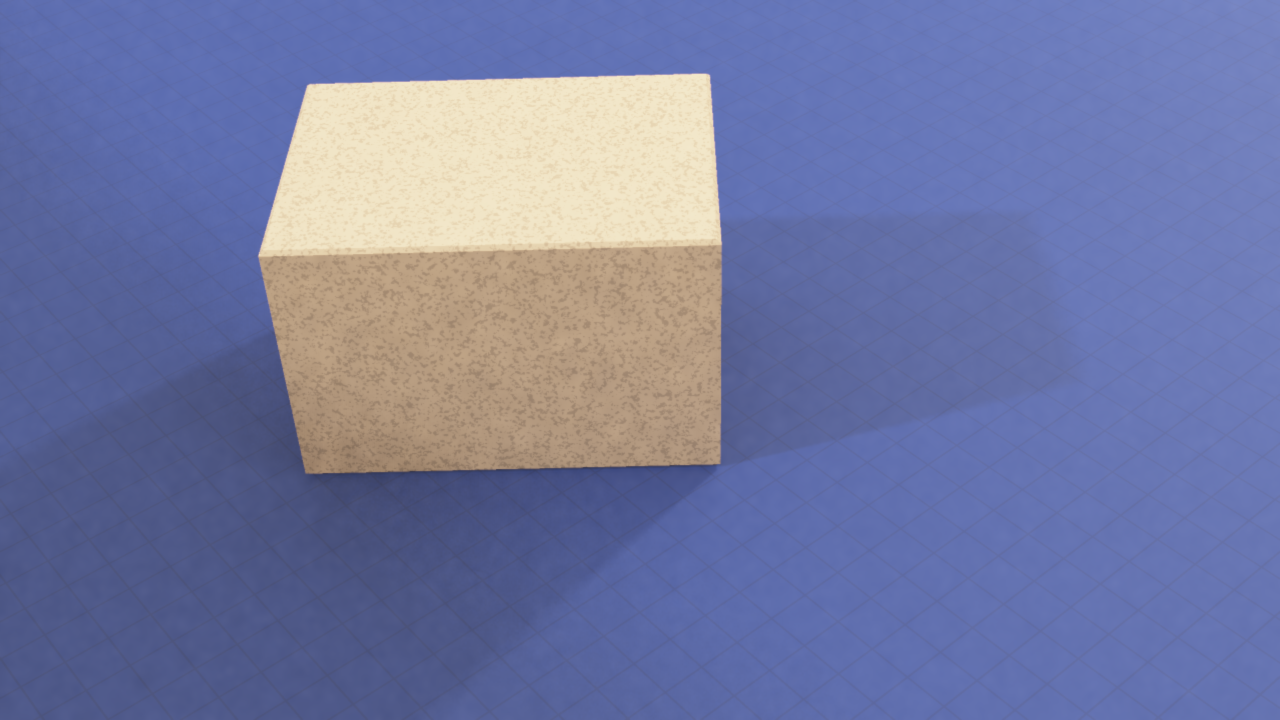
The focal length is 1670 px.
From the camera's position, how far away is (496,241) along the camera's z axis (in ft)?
0.991

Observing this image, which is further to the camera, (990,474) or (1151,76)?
(1151,76)

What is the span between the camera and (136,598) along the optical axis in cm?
31.4

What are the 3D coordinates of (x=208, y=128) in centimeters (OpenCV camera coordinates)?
(-11.4, -6.1, 44.0)

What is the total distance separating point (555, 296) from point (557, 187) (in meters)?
0.022

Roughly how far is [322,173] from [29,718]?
4.43 inches

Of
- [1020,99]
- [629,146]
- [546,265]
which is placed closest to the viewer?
[546,265]

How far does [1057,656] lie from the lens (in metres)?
0.297

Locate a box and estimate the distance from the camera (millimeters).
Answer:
(500, 274), 305 millimeters

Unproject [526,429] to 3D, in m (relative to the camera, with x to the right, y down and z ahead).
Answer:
(-0.022, 0.014, 0.330)

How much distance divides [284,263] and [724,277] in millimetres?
117

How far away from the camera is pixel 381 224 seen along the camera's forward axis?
0.307m

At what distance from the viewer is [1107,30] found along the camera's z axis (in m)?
0.466

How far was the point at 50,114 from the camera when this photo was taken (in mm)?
448

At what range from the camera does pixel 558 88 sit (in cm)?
34.2

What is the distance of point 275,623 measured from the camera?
12.12 inches

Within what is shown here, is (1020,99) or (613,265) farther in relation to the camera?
(1020,99)

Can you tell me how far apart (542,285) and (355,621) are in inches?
2.79
